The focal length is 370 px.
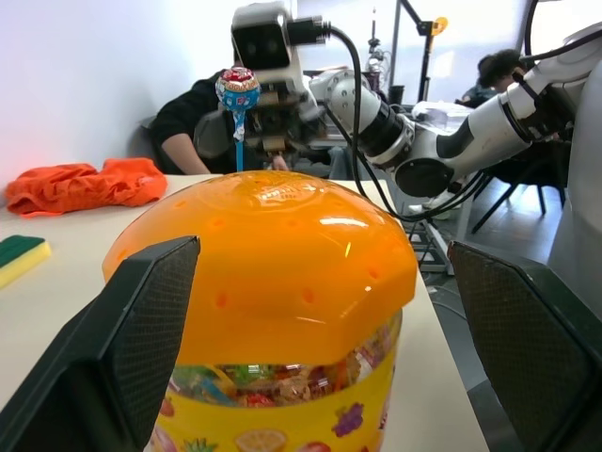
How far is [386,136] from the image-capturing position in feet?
1.321

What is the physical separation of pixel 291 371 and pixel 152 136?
115.8cm

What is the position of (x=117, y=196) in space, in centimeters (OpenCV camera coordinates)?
(-33.8, -6.1, 69.6)

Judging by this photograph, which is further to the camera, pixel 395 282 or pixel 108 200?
pixel 108 200

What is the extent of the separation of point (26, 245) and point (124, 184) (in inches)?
9.43

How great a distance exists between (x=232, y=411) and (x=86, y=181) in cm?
68.7

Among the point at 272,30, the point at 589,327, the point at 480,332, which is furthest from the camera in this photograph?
the point at 272,30

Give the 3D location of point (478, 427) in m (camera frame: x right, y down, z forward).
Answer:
(0.130, 0.143, 0.265)

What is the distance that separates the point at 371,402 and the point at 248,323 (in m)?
0.070

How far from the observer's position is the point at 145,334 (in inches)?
2.69

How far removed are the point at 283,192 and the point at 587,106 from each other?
30.6 centimetres

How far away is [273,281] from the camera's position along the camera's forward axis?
116 mm

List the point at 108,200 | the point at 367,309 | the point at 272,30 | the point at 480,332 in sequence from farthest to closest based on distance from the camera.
the point at 108,200 > the point at 272,30 > the point at 367,309 > the point at 480,332

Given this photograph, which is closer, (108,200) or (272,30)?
(272,30)

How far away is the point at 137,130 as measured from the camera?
1.148m

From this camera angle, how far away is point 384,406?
16.4cm

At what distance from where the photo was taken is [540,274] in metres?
0.071

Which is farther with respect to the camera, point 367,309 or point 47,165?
point 47,165

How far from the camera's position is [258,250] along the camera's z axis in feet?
0.401

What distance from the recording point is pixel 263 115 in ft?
0.991

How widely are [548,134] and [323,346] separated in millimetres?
366

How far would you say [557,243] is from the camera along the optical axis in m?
0.374

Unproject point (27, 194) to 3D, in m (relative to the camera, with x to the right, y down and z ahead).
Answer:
(-0.489, -0.063, 0.672)
